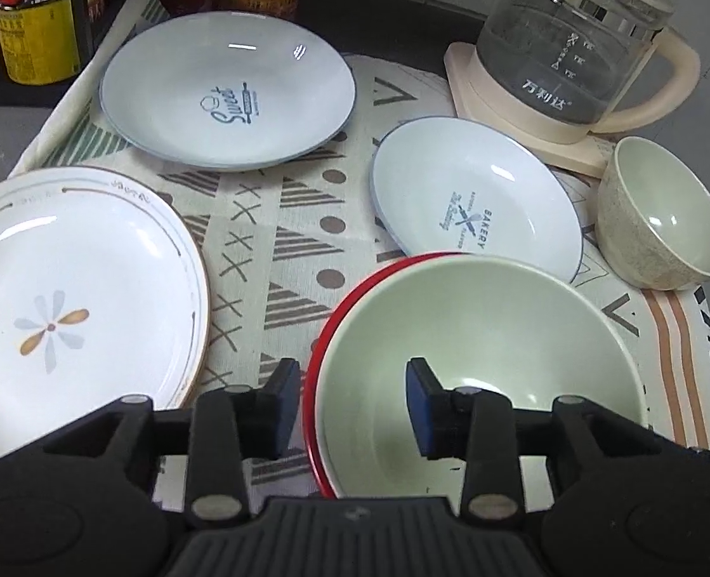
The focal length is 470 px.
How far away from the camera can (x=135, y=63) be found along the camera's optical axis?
315 mm

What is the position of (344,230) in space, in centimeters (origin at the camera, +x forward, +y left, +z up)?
(31.7, 0.7, 3.9)

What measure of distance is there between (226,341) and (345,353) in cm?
9.5

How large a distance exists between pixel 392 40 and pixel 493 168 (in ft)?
0.623

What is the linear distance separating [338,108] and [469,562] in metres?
0.333

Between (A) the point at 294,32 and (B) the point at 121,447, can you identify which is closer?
(B) the point at 121,447

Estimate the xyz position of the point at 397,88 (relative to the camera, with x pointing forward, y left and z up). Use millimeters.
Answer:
(404, -39, 182)

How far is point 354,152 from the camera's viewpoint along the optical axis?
1.169ft

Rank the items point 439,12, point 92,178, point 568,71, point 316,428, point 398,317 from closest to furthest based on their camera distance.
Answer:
point 316,428
point 398,317
point 92,178
point 568,71
point 439,12

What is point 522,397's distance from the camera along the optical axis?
0.741 feet

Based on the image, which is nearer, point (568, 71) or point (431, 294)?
point (431, 294)

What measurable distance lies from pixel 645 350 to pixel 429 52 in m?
0.358

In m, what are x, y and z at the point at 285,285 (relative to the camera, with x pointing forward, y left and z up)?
(0.285, 0.042, 0.002)

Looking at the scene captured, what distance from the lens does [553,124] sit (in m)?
0.371

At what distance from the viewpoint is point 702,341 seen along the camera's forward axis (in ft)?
1.149

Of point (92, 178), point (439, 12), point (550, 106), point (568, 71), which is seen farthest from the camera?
point (439, 12)

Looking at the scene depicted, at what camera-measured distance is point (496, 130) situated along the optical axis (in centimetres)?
36.5

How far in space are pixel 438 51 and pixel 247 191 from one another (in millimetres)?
282

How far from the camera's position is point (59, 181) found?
0.825ft

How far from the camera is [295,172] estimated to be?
1.091 ft

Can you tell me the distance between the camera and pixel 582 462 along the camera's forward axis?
7.2cm

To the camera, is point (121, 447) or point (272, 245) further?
point (272, 245)

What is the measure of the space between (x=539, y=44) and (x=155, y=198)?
1.011ft
